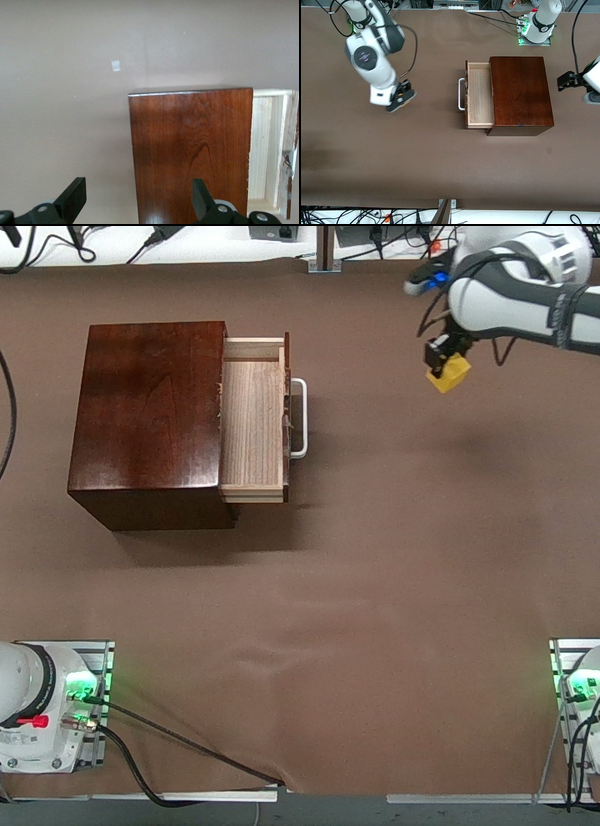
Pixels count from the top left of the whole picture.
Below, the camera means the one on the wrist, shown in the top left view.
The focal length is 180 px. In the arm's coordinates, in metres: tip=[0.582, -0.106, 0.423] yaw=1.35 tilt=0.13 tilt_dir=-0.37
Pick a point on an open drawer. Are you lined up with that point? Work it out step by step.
Open drawer: pixel (270, 145)
Spot straight below the gripper: (148, 120)
Gap right in the image ≈ 0.318 m
Gap up in the image ≈ -0.093 m
Image right, in the arm's axes = (cos(yaw), sin(yaw)) = (cos(1.35), sin(1.35)) = (0.219, 0.976)
Image up, in the arm's axes = (-sin(yaw), cos(yaw)) = (-0.976, 0.219)
Move = gap right × image right + gap up × image up = 0.318 × (0.219, 0.976) + (-0.093) × (-0.976, 0.219) = (0.160, 0.290) m
Target = tip + move = (0.582, -0.106) + (0.160, 0.290) = (0.742, 0.184) m
Distance to move = √(0.160² + 0.290²) = 0.331 m
Lined up (within 0.02 m)? 0.331 ≥ 0.02, so no
